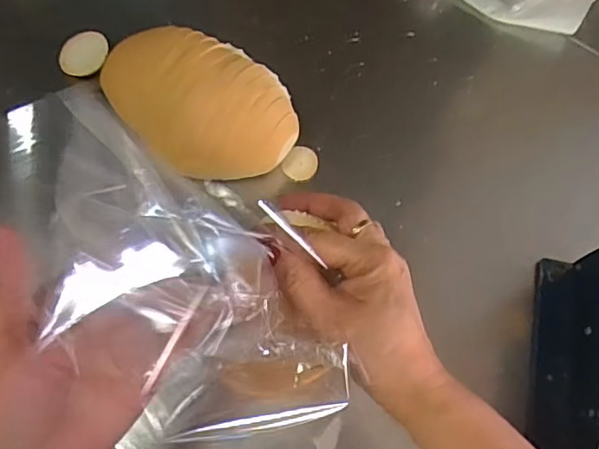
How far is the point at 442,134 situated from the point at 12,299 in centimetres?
44.4

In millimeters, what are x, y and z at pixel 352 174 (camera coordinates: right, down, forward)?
(50, -48, 539)

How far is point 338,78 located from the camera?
1.902 ft

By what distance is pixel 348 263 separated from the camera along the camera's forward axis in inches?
12.08

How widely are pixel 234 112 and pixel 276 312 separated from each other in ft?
0.760

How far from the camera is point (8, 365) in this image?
0.750 feet

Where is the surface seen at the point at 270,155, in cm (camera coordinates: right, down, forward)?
(-2.6, -6.2, 50.3)

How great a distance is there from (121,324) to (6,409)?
61mm

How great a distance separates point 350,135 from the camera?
556mm

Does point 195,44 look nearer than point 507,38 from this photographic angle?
Yes

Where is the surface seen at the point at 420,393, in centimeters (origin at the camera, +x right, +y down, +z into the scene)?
(6.1, 8.5, 28.6)

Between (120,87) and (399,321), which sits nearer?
(399,321)

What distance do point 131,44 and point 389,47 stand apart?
0.874 ft

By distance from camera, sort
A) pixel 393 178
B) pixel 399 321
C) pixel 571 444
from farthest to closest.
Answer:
pixel 393 178
pixel 571 444
pixel 399 321

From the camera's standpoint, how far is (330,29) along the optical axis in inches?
23.75

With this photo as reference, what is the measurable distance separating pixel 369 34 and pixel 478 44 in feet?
0.397

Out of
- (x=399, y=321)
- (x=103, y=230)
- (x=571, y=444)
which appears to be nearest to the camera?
(x=103, y=230)

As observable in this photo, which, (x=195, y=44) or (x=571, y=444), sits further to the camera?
(x=195, y=44)

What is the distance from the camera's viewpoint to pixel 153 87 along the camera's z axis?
19.05 inches

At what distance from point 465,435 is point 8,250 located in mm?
222

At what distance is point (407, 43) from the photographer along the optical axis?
60.3 centimetres

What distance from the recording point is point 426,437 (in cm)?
28.6

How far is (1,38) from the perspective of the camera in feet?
3.603
